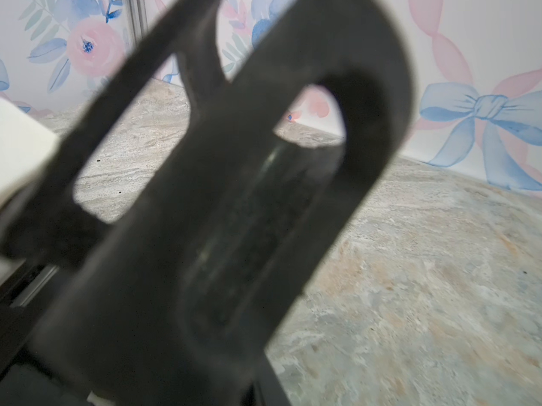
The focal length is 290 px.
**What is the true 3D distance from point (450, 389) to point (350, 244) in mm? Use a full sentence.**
The real-world distance between point (450, 389) and point (350, 244) is approximately 129 mm.

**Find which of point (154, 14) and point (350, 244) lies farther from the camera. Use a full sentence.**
As for point (154, 14) and point (350, 244), the farther away is point (154, 14).

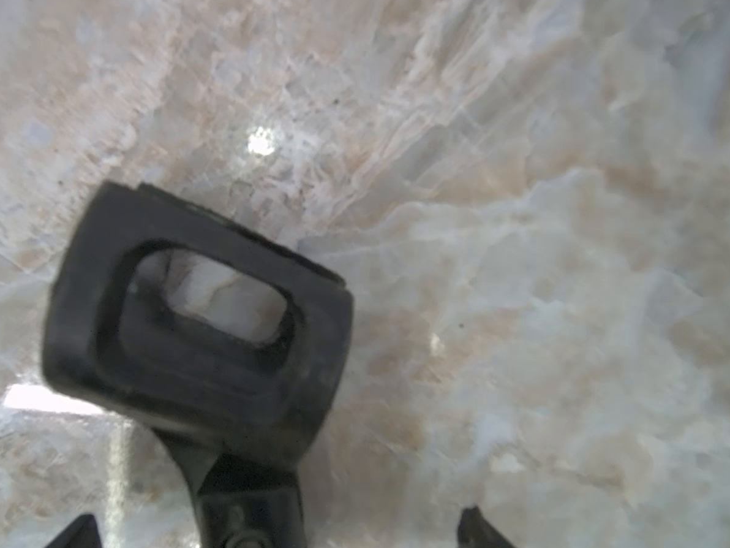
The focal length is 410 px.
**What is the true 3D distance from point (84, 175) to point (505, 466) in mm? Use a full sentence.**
The real-world distance between point (84, 175) and point (505, 466) is approximately 122 mm.

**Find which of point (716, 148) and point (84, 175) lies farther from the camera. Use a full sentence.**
As for point (716, 148) and point (84, 175), the farther away is point (716, 148).

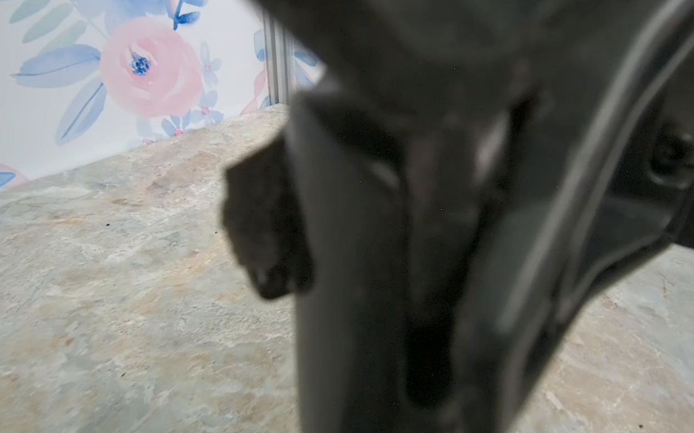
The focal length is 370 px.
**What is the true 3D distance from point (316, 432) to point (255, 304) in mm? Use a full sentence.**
The real-world distance between point (316, 432) and point (255, 304) is approximately 218 mm.

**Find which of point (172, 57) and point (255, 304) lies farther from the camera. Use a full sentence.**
As for point (172, 57) and point (255, 304), the farther away is point (172, 57).

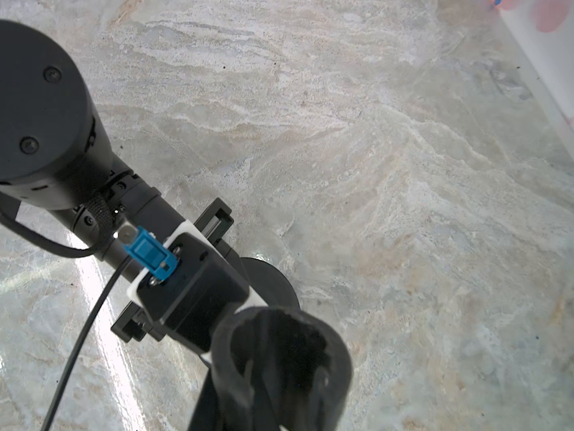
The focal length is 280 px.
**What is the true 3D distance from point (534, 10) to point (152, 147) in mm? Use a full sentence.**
The real-world distance between point (534, 10) and point (152, 147) is approximately 467 mm.

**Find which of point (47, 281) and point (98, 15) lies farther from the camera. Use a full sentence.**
As for point (47, 281) and point (98, 15), the farther away is point (98, 15).

